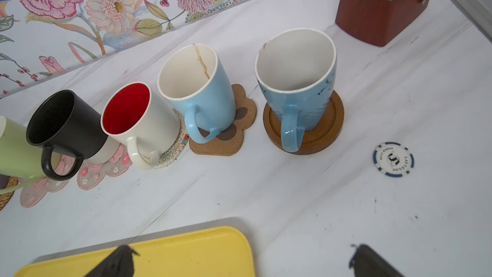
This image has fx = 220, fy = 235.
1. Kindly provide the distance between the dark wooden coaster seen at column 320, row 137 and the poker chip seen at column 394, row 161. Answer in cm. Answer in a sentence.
Taking depth into account, the dark wooden coaster seen at column 320, row 137 and the poker chip seen at column 394, row 161 are 8.4 cm apart.
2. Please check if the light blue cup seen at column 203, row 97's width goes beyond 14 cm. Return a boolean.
False
